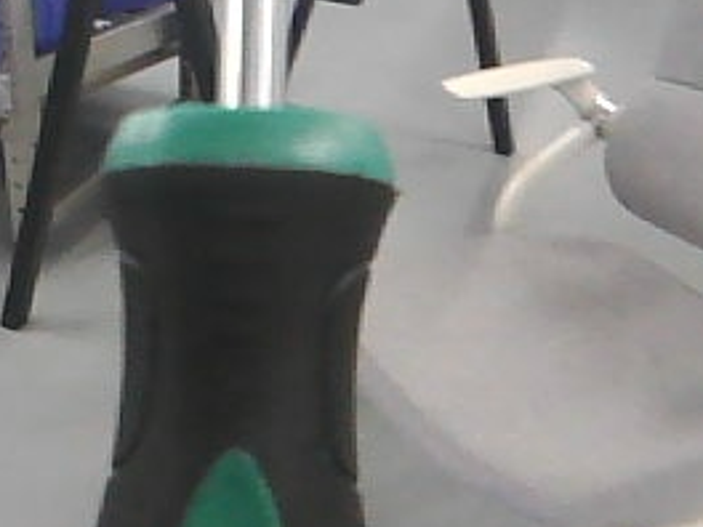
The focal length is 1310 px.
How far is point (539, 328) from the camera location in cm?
143.3

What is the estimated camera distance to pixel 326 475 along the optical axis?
0.108 m

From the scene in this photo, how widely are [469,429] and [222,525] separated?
1.178m

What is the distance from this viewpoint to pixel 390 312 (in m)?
1.434

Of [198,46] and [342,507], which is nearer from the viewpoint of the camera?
[342,507]

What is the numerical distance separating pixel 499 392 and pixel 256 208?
123.2cm

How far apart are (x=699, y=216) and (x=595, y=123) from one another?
0.189 m

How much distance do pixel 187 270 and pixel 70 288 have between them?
2172 mm

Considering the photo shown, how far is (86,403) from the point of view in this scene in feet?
6.411

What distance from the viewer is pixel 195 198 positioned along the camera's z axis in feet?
0.346

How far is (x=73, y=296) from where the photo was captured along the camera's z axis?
2203 millimetres

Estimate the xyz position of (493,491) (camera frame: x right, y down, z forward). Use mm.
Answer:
(130, 209, 1211)

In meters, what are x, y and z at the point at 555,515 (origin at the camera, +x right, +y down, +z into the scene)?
(0.180, 0.225, 1.184)

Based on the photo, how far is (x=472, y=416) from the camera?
1.283 metres

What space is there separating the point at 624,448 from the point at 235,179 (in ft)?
3.923

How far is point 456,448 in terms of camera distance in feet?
4.088

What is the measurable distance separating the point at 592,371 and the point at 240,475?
1.291 meters

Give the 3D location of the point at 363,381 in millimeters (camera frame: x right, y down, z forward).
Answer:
(12, 122, 1358)

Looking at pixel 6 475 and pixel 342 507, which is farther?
pixel 6 475

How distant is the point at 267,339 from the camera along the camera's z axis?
0.108 meters
